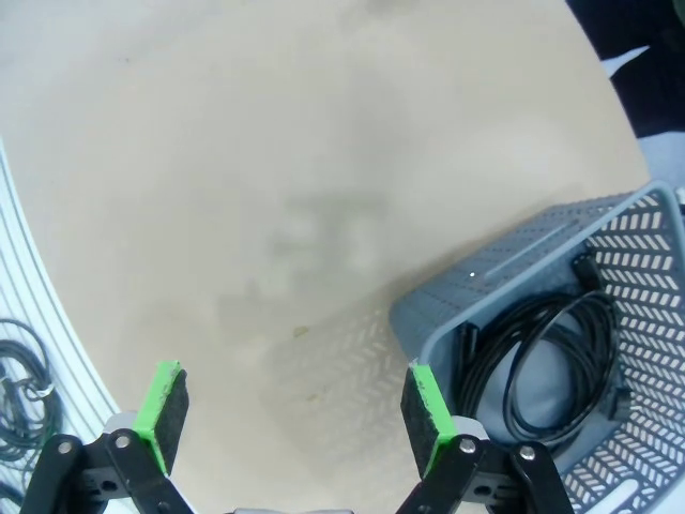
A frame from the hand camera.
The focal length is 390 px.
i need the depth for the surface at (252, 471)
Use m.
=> about 0.319 m
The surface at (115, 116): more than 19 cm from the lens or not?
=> yes
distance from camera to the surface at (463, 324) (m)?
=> about 0.313 m
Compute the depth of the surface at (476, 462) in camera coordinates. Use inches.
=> about 3.1 in
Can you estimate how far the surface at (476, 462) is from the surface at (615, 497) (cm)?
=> about 36.4 cm
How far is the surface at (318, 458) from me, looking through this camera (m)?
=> about 0.323 m
